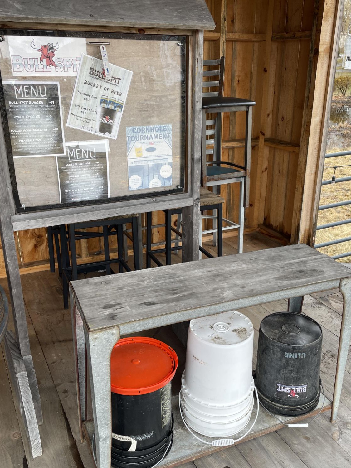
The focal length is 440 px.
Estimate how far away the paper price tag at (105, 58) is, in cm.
164.1
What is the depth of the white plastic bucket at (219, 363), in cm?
166.2
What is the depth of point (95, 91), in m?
1.672
